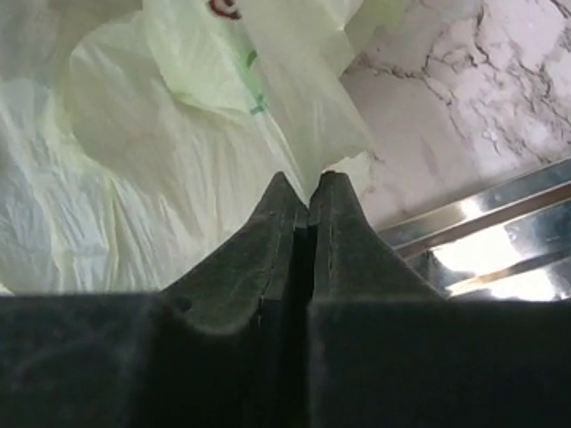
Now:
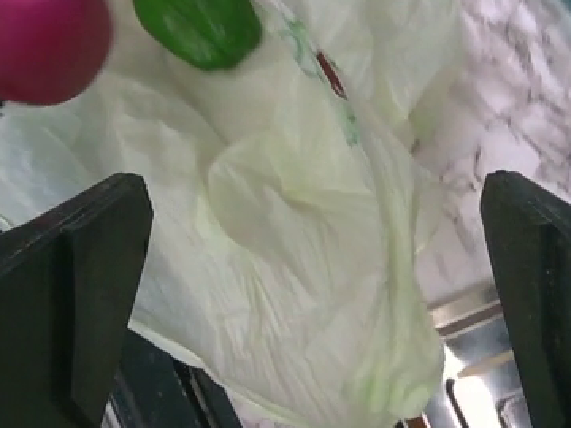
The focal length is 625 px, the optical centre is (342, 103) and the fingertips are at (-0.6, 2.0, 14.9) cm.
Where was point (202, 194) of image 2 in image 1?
[54, 88]
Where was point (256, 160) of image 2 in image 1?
[140, 45]
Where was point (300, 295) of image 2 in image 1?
[178, 233]
